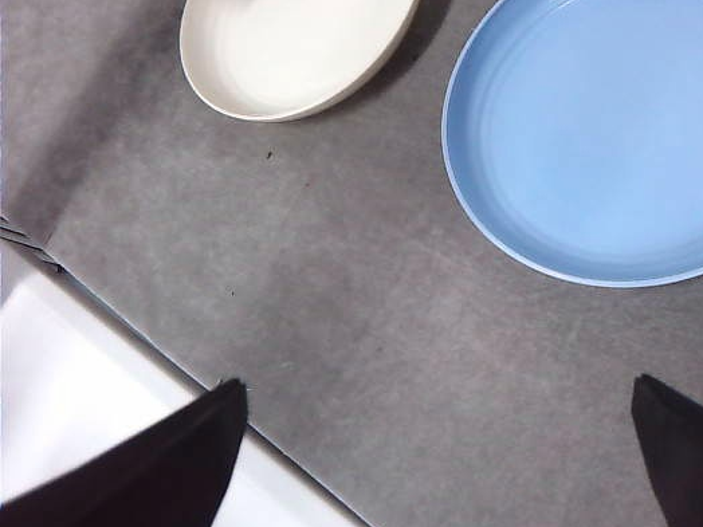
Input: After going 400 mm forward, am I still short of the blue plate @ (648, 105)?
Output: no
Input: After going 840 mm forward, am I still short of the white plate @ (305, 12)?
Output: no
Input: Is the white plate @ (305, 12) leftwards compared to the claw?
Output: yes
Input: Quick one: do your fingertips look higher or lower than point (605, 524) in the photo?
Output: higher
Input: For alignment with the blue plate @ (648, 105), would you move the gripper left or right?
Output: right
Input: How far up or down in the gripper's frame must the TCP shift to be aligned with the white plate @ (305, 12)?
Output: up by 74 mm
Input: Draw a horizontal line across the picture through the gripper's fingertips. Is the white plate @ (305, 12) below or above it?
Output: above
